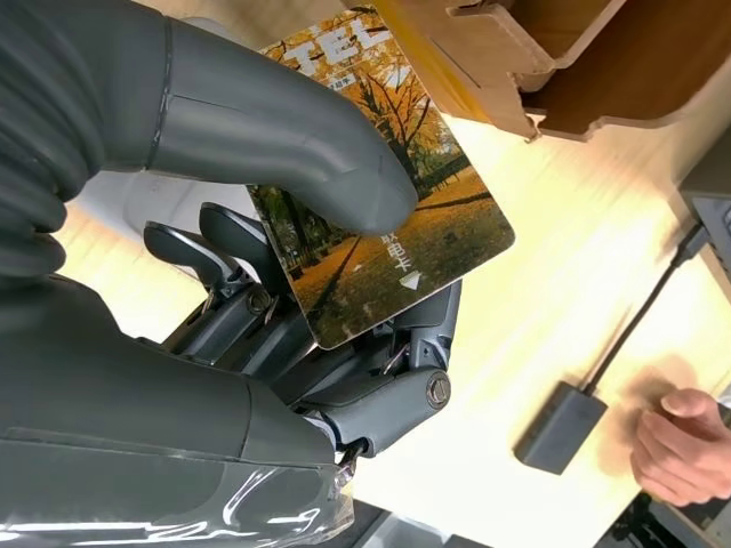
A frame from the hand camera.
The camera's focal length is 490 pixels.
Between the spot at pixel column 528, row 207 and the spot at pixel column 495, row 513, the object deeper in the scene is the spot at pixel column 495, row 513.
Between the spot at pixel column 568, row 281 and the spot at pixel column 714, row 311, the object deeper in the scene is the spot at pixel column 714, row 311.
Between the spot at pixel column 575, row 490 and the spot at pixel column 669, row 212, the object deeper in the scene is the spot at pixel column 575, row 490.
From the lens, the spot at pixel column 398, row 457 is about 329 millimetres away.
